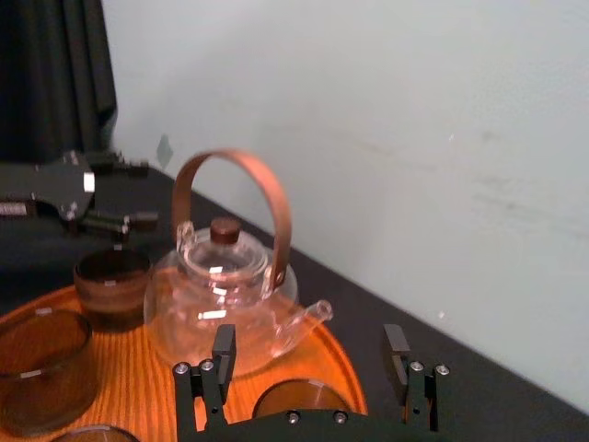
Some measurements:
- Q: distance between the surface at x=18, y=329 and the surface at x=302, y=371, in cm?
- 22.9 cm
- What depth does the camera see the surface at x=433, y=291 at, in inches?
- 16.6 in
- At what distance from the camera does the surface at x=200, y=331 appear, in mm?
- 290 mm
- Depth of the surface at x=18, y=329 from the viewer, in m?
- 0.272 m
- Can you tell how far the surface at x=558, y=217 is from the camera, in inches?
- 12.7 in
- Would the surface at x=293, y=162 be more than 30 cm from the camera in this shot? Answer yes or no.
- Yes
